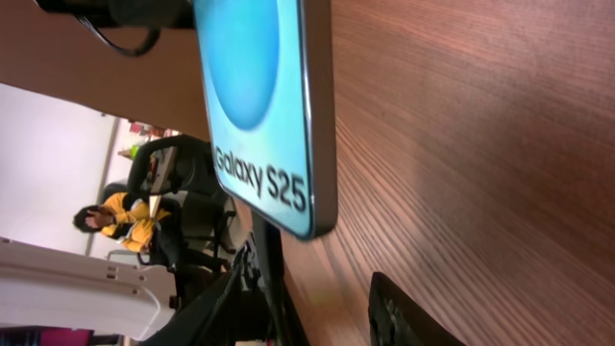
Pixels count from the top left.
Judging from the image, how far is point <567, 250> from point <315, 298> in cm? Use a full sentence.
Point <567, 250> and point <315, 298> sit about 26.7 centimetres from each other.
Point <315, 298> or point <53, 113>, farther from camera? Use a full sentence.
Measured from the camera, the farther of point <315, 298> and point <53, 113> is point <53, 113>.
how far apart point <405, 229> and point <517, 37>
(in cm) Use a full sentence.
From point <405, 229> to point <517, 37> it is 18.1 centimetres.
